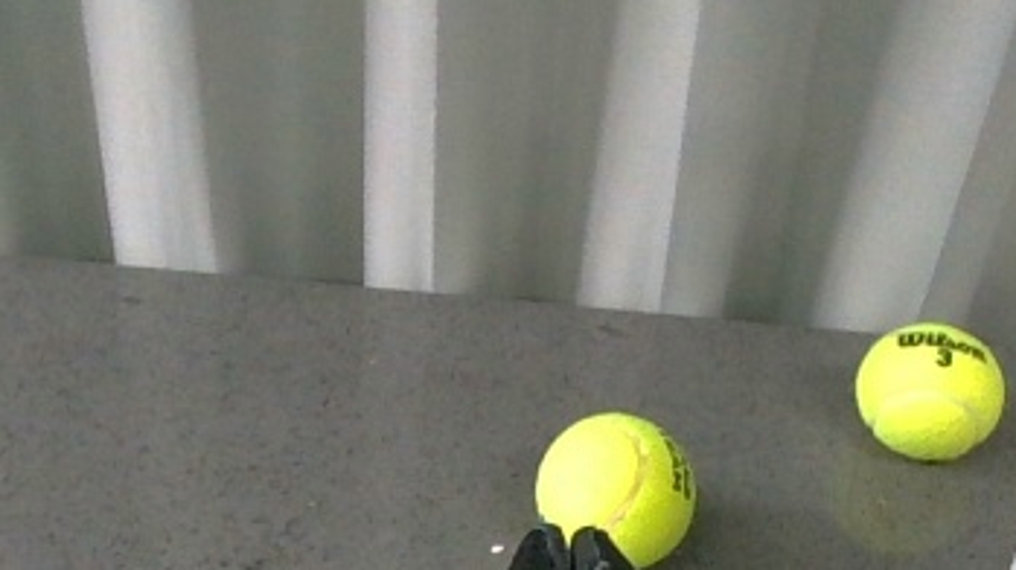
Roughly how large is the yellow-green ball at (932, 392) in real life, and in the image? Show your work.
True size ≈ 6.8 cm
Endpoints: (857, 392), (1002, 392)
Apparent size = 1002 − 857 = 145 px
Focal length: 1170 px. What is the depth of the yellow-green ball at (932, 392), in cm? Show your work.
Distance from the camera = focal length × true size / apparent size = 1170 × 6.8 / 145 = 54.9 cm
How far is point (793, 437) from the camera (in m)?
0.60
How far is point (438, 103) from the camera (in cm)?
63.4
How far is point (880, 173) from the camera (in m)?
0.65
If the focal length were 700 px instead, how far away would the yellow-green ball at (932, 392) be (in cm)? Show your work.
Distance from the camera = focal length × true size / apparent size = 700 × 6.8 / 145 = 32.8 cm
